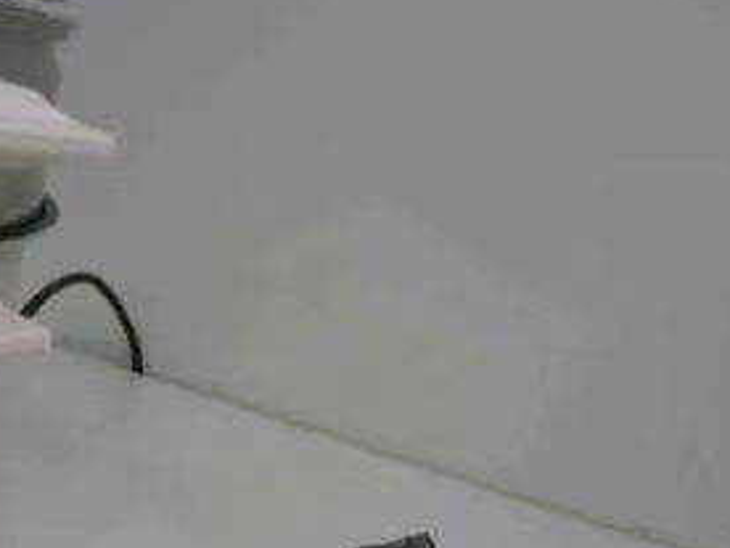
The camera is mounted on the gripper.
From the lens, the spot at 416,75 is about 561 mm away.
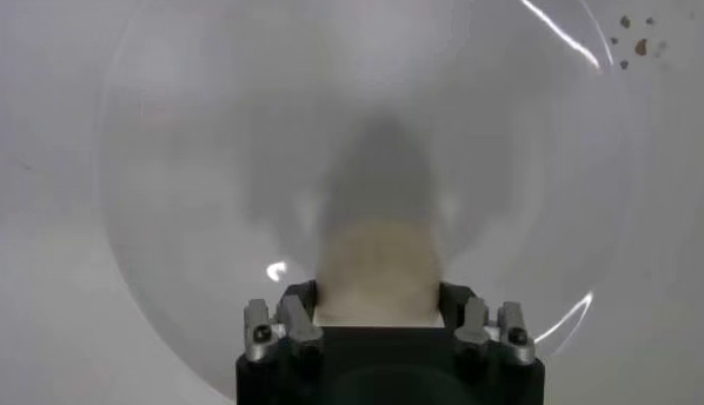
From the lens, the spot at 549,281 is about 253 mm away.
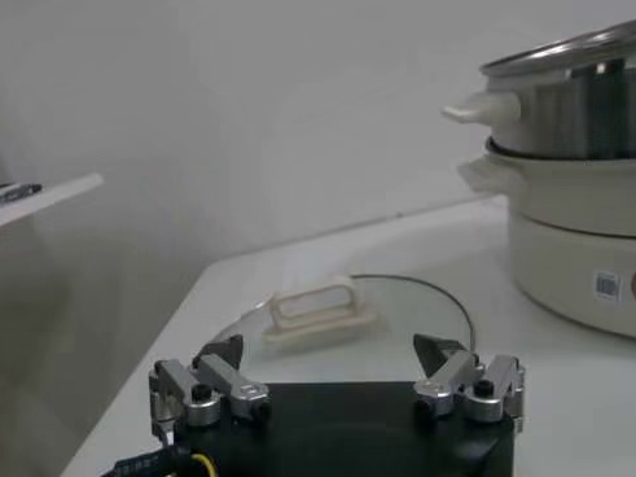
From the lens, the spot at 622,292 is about 310 mm away.
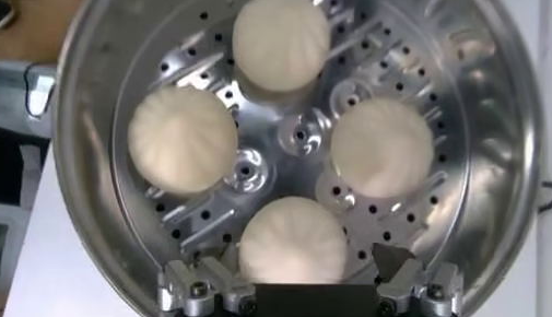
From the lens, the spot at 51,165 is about 417 mm away.
